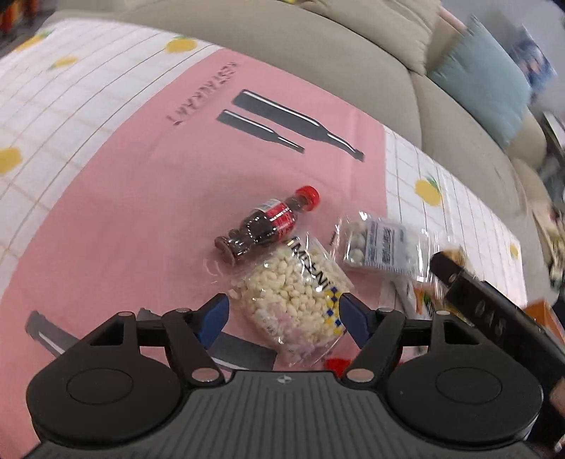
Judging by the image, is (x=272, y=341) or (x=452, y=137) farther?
(x=452, y=137)

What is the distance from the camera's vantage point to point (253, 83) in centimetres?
30.9

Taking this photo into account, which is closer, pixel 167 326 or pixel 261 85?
pixel 167 326

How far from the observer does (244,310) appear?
17.6 centimetres

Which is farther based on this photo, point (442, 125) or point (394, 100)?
point (442, 125)

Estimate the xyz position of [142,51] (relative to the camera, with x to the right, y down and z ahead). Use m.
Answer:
(-0.206, -0.270, 0.271)

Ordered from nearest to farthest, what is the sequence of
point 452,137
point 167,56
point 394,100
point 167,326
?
point 167,326 → point 167,56 → point 394,100 → point 452,137

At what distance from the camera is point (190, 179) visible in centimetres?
21.1

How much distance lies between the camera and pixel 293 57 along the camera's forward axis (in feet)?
1.287

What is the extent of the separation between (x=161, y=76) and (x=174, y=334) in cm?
31.5

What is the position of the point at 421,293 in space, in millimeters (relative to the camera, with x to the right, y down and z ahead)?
(140, 58, 236)

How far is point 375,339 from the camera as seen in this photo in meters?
0.078

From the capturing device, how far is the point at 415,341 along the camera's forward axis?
87 millimetres

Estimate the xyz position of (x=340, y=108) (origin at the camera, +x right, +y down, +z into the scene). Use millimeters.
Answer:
(86, -194, 358)

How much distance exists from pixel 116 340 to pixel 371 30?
903 mm

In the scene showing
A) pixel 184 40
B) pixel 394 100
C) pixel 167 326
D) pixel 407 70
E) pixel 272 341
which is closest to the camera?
pixel 167 326

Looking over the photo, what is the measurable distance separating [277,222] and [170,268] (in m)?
0.085

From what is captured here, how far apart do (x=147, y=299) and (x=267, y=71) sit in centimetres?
34.9

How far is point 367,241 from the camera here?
0.228 m

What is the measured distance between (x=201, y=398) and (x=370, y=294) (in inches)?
8.05

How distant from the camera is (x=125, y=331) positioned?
75 mm

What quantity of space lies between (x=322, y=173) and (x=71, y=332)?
270mm

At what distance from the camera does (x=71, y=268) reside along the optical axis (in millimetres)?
143
